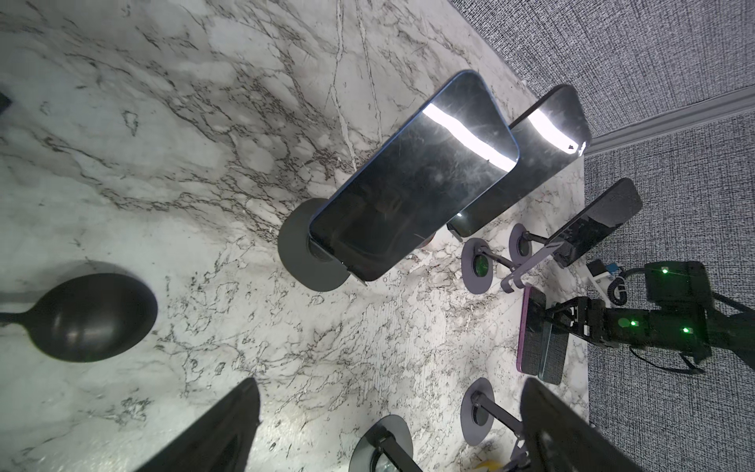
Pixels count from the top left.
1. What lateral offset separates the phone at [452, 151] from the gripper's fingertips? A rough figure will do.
4 centimetres right.
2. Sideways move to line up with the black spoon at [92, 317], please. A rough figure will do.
Just about 17 centimetres left.
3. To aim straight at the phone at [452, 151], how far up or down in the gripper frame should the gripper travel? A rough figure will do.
Around 6 centimetres up, I think.
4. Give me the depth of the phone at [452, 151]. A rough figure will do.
Estimated at 17 centimetres.
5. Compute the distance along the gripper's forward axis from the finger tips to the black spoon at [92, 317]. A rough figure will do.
That'd be 5 centimetres.
